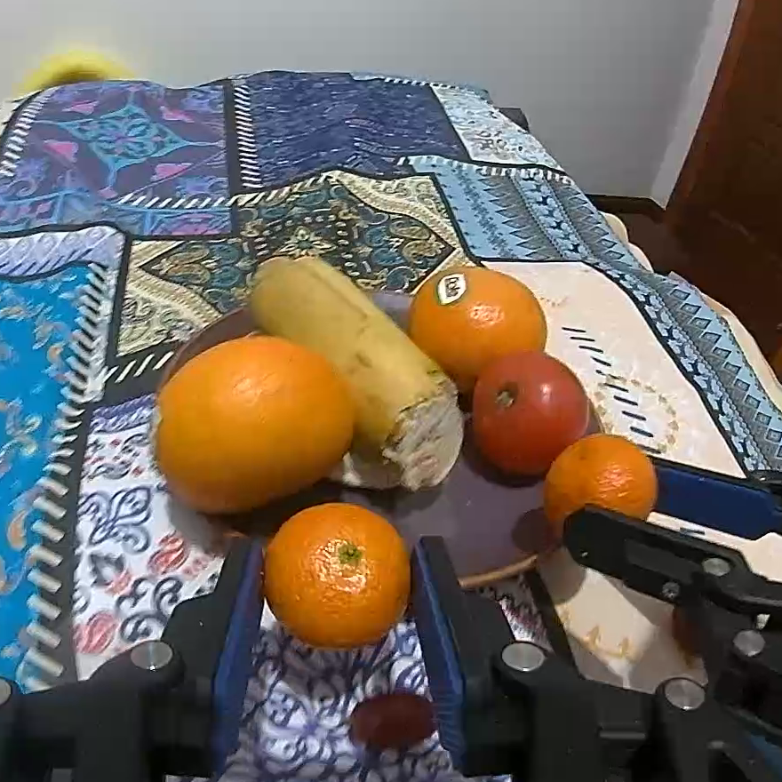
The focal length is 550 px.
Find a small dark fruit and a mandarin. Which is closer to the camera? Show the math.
Small dark fruit: pixel (391, 718), depth ~ 14.7 cm
Mandarin: pixel (336, 576), depth ~ 10.9 cm
Depths: 10.9 < 14.7
Answer: mandarin
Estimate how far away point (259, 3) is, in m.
0.948
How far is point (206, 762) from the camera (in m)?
0.064
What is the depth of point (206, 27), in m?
0.952
